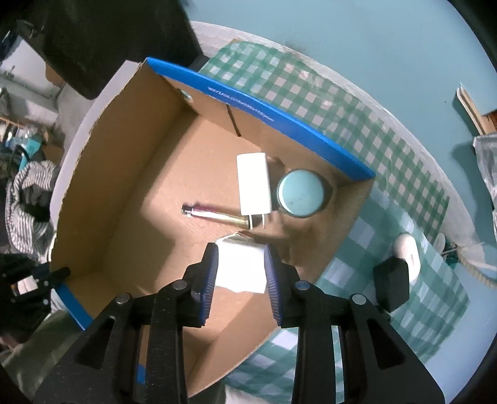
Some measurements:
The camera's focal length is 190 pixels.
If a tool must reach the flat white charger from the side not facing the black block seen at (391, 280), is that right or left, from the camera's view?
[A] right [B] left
B
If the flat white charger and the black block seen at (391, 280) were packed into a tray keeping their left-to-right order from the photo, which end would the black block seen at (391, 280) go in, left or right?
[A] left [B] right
B
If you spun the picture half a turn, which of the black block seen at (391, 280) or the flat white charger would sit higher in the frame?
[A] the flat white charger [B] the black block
B
